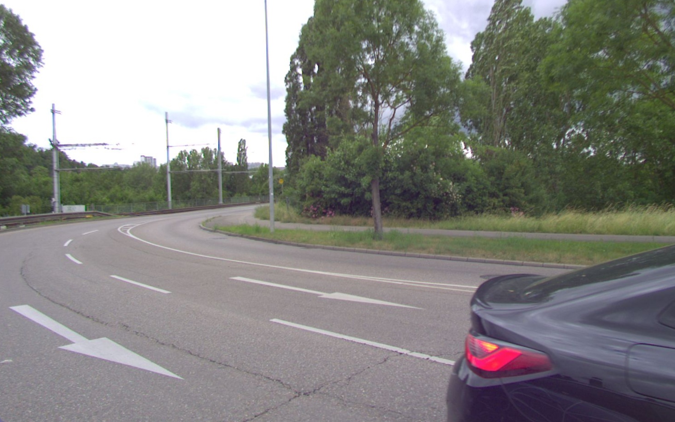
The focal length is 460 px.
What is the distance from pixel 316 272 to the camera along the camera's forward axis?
10.9 meters

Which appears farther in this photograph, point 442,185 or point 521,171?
point 521,171

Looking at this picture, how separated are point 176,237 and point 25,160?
44.1 m

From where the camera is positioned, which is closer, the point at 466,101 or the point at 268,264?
the point at 268,264

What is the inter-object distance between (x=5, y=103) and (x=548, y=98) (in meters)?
61.5

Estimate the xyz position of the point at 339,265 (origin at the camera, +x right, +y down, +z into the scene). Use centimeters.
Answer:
(7, 143, 1253)

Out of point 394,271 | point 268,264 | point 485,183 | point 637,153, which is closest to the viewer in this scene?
point 394,271

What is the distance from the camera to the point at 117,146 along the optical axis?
1812 inches

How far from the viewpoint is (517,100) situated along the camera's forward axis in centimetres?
3620

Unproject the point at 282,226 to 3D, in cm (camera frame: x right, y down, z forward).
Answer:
(-323, 89, 2741)

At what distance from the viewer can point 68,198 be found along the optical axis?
5540 cm

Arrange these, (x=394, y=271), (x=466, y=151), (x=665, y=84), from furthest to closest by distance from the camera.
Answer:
(x=466, y=151) > (x=665, y=84) > (x=394, y=271)

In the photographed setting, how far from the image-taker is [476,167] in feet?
85.7

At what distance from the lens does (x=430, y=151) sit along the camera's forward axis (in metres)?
23.8

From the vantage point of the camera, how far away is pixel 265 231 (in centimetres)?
2309

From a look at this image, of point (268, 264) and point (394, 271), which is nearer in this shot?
point (394, 271)

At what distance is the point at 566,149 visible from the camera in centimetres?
3288

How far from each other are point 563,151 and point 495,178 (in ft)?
34.7

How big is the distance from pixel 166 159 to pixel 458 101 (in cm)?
5461

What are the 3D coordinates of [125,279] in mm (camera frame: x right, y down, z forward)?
(-4649, 1451, 10274)

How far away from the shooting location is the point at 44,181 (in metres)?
66.2

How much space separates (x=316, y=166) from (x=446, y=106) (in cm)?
1375

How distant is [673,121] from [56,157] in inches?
2165
